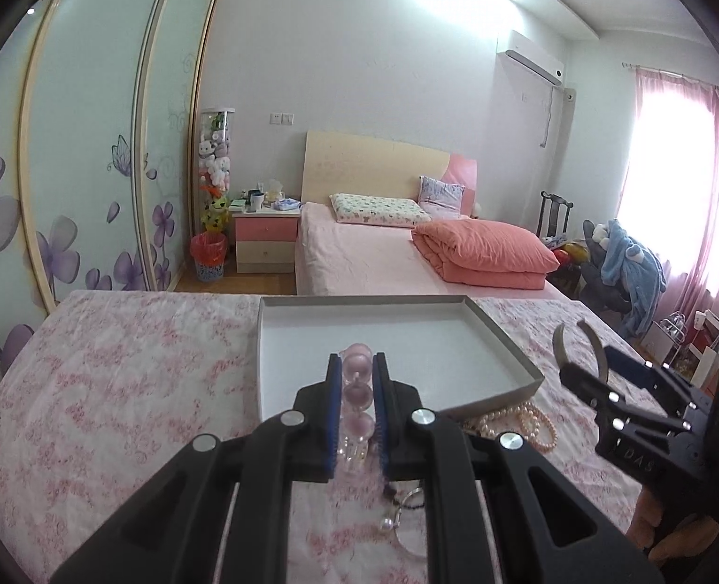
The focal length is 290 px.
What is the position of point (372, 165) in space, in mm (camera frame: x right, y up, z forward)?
(99, 974, 2075)

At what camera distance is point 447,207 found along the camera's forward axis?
2206 mm

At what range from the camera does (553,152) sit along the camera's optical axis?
240.0 cm

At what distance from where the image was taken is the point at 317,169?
1.99m

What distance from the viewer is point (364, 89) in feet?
5.96

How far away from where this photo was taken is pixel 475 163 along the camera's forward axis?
2.25 meters

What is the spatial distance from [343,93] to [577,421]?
90.41 inches

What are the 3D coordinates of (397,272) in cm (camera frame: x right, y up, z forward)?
(17.2, 8.6, 129.8)

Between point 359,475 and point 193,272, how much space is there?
2095 millimetres

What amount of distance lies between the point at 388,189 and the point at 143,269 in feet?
5.98

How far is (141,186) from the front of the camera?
3.465ft

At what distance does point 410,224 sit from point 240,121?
146.0 centimetres

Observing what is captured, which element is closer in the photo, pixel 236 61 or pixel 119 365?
pixel 119 365

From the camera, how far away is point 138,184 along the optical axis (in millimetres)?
1035

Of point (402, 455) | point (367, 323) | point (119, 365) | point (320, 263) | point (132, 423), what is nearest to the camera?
point (402, 455)

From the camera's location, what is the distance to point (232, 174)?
6.271 feet

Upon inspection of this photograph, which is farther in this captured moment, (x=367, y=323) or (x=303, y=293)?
(x=303, y=293)

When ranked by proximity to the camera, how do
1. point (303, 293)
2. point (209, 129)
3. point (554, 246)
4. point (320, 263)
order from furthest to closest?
point (554, 246), point (209, 129), point (303, 293), point (320, 263)

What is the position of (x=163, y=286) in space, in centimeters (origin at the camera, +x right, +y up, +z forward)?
(-121.3, 3.7, 149.3)

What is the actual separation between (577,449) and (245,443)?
14.41 inches

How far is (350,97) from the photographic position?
1828 millimetres

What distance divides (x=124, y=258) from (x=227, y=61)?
1.61 metres

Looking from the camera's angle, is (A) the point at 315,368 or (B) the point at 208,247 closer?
(A) the point at 315,368
